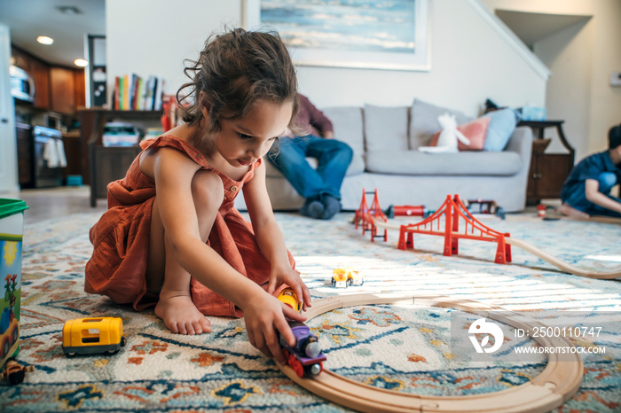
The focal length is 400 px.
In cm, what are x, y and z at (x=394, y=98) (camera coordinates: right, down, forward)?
(72, -93, 347)

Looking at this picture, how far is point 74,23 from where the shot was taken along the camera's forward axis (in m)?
5.07

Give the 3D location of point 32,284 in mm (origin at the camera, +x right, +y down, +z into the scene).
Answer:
(-666, 188, 969)

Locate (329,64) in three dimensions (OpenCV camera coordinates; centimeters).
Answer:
(16, -117, 333)

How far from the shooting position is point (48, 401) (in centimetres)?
46

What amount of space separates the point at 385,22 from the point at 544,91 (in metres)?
1.61

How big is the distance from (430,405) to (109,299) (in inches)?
28.8

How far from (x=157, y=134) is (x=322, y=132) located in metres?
1.20

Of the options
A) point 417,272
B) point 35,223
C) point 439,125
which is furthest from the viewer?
point 439,125

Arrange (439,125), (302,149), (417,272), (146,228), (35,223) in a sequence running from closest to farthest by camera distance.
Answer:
(146,228) < (417,272) < (35,223) < (302,149) < (439,125)

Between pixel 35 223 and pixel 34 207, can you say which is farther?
pixel 34 207

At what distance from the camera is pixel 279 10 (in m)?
3.26

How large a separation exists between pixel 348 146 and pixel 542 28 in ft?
12.7

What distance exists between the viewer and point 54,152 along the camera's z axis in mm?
6172

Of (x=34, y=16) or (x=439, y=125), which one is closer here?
(x=439, y=125)

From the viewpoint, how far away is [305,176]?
7.82 feet

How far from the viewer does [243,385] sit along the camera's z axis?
1.68 ft

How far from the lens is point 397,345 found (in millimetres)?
637

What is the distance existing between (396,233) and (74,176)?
6891mm

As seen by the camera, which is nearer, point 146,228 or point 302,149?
point 146,228

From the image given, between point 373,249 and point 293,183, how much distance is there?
1086mm

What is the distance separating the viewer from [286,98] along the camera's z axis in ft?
2.14

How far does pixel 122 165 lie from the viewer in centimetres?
291
